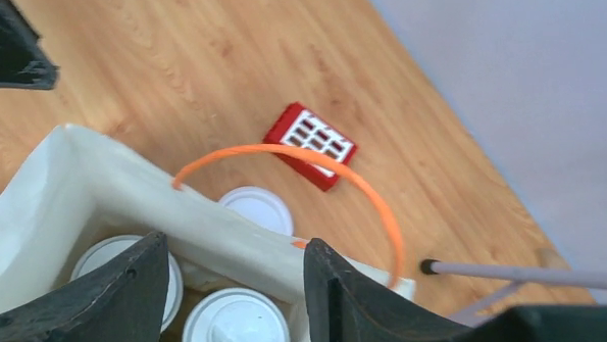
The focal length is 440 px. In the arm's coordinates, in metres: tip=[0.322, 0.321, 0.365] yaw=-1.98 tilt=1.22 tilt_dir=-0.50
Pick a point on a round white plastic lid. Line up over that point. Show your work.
Round white plastic lid: at (249, 200)
Where the gripper would land: (172, 307)
Offset right in the image ≈ 0.077 m
Offset up in the image ≈ 0.116 m
Image right, in the arm's axes = (cos(yaw), sin(yaw)) = (cos(-1.98), sin(-1.98)) = (-0.398, -0.917)
Image up, in the arm's axes = (-sin(yaw), cos(yaw)) = (0.917, -0.398)
Move = offset right · image right + offset up · image up = 0.077 · (-0.398, -0.917) + 0.116 · (0.917, -0.398) = (0.076, -0.117) m
Goal = tip + move = (0.322, 0.321) + (0.076, -0.117) = (0.398, 0.204) m
Distance to move = √(0.076² + (-0.117)²) = 0.140 m
Lined up before moving (within 0.02 m)? 0.140 ≥ 0.02, so no
